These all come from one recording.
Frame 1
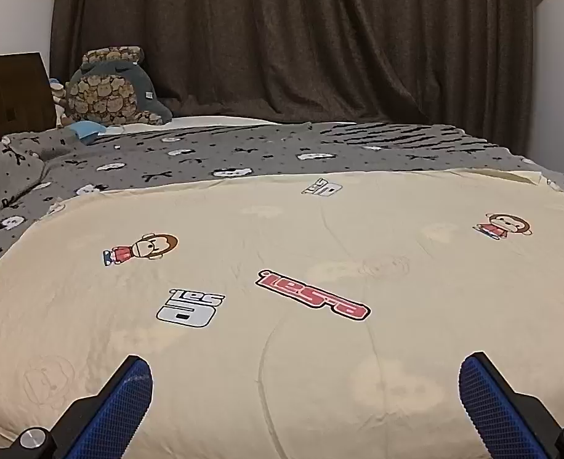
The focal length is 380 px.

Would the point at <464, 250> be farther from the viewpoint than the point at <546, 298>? Yep
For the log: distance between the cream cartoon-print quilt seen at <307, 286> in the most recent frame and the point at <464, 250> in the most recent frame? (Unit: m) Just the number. 0.241
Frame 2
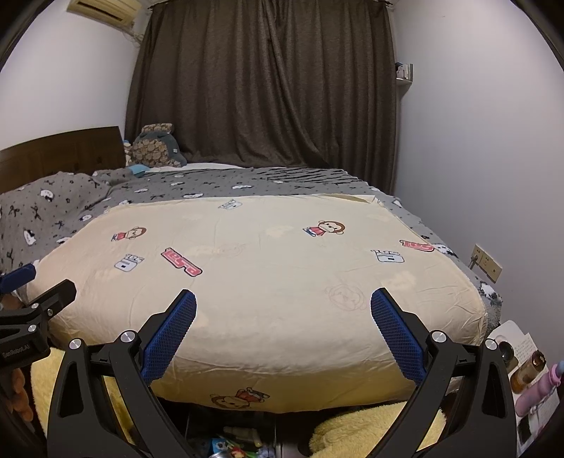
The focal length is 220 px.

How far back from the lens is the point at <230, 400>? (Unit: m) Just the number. 0.299
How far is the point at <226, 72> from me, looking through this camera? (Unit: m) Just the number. 1.441
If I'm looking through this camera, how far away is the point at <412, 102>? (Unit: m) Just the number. 1.422
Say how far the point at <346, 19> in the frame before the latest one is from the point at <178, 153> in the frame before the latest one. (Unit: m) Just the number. 1.067
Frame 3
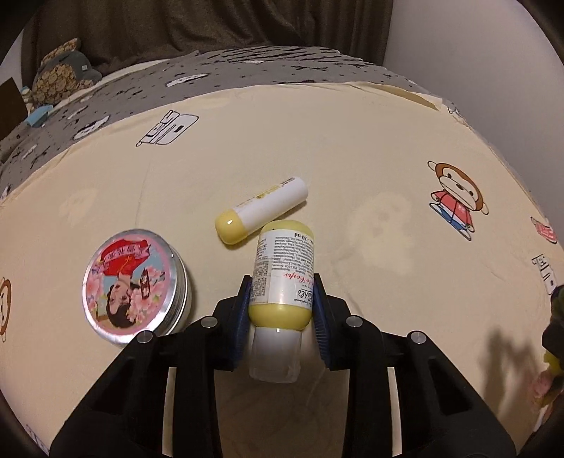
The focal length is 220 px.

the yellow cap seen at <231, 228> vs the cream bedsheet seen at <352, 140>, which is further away cream bedsheet
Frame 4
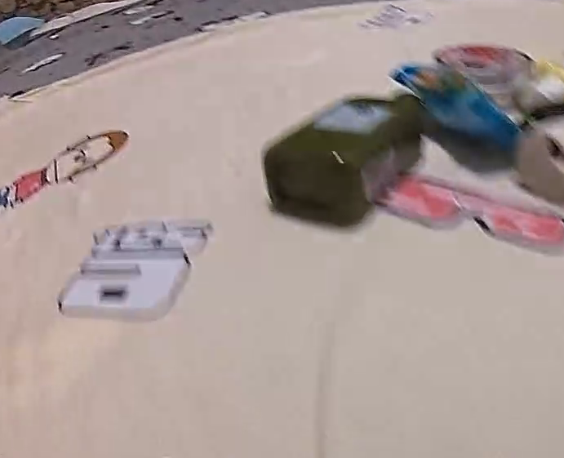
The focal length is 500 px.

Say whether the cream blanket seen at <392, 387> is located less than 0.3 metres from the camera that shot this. Yep
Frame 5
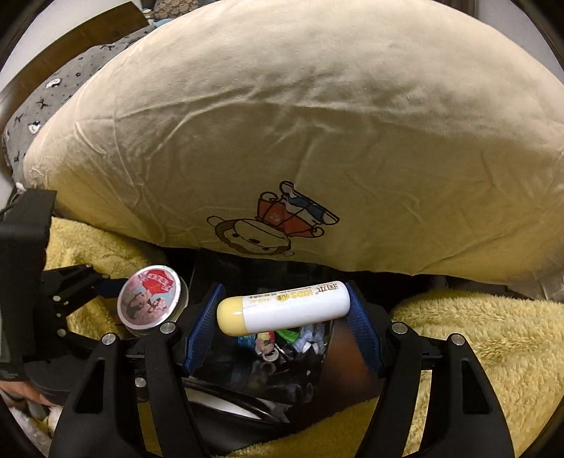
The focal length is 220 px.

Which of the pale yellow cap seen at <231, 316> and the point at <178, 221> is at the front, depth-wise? pale yellow cap seen at <231, 316>
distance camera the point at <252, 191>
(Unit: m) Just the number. 0.136
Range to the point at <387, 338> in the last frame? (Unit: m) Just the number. 0.068
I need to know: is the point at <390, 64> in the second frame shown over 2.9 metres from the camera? Nope
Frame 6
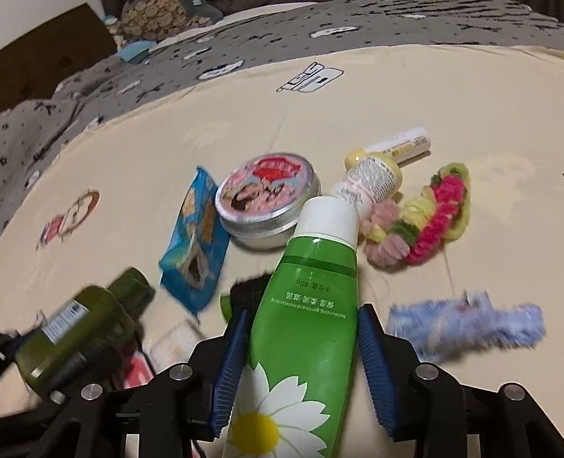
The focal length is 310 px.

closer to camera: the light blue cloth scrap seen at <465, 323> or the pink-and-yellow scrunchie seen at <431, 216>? light blue cloth scrap
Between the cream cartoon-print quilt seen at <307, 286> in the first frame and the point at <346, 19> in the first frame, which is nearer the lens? cream cartoon-print quilt seen at <307, 286> in the first frame
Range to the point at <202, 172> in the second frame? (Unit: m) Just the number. 1.444
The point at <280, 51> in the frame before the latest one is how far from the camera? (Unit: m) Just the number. 0.067
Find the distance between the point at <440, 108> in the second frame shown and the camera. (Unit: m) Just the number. 1.103
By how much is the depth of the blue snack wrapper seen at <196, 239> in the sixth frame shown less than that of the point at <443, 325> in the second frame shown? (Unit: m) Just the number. 0.097
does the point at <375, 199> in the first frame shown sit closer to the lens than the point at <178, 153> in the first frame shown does Yep
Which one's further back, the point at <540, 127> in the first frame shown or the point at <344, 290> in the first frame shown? point at <540, 127> in the first frame shown
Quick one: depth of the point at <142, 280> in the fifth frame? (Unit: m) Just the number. 0.162
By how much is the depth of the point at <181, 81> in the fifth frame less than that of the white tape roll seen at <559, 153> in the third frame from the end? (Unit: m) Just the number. 0.113
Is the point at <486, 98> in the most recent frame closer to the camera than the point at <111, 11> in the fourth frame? Yep
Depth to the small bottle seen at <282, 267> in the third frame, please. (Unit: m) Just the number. 0.100
